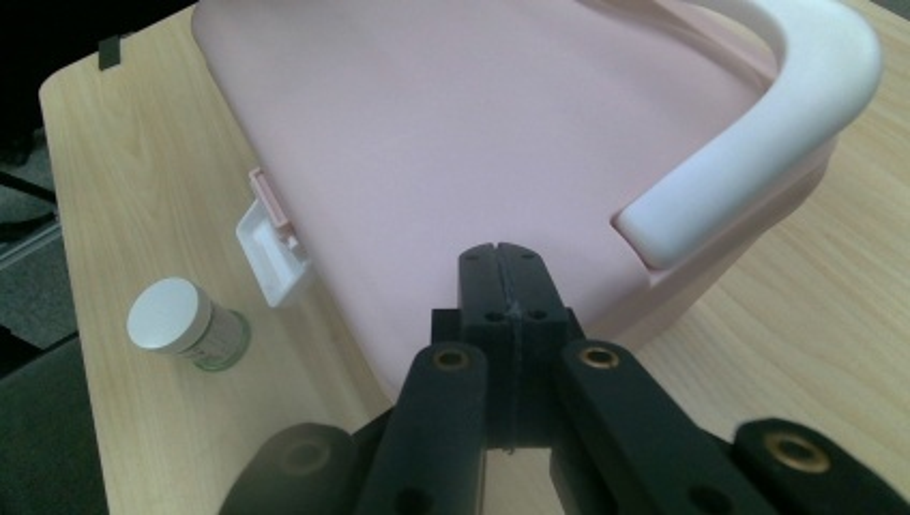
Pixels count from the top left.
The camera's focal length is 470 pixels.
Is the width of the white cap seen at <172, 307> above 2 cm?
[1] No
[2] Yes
[2] Yes
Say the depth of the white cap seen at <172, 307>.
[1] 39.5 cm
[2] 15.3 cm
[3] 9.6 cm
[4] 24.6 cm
[4] 24.6 cm
